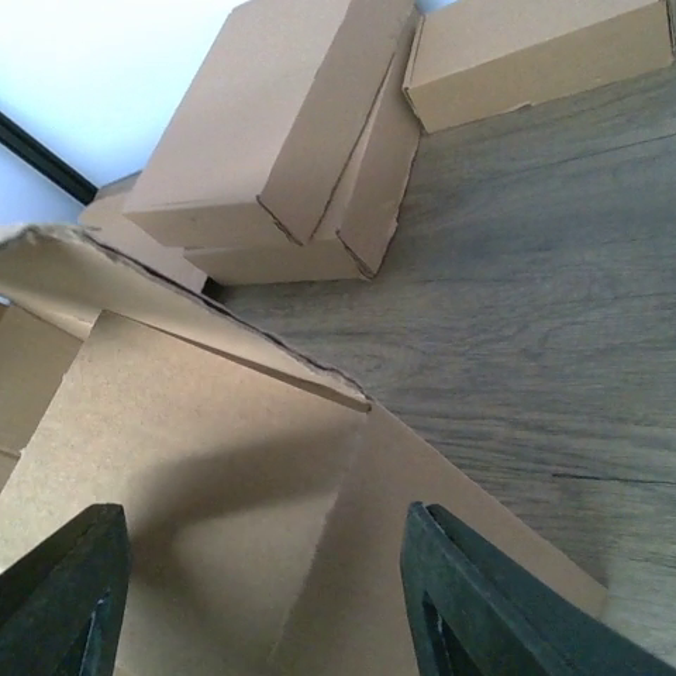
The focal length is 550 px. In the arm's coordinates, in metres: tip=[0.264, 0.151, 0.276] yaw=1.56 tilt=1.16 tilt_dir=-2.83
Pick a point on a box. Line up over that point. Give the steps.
Box: pixel (492, 57)
Going straight down, the gripper lands at: (299, 549)
Gap right in the image ≈ 0.071 m
Gap up in the image ≈ 0.391 m
Image right, in the arm's axes = (cos(yaw), sin(yaw)) = (cos(1.56), sin(1.56)) = (0.011, 1.000)
Image up, in the arm's axes = (-sin(yaw), cos(yaw)) = (-1.000, 0.011)
Move = gap right · image right + gap up · image up = 0.071 · (0.011, 1.000) + 0.391 · (-1.000, 0.011) = (-0.390, 0.075) m
Target = tip + move = (0.264, 0.151) + (-0.390, 0.075) = (-0.126, 0.226) m
Length of the move = √((-0.390)² + 0.075²) = 0.397 m
Lined up to begin with (within 0.02 m)? 0.397 ≥ 0.02, so no
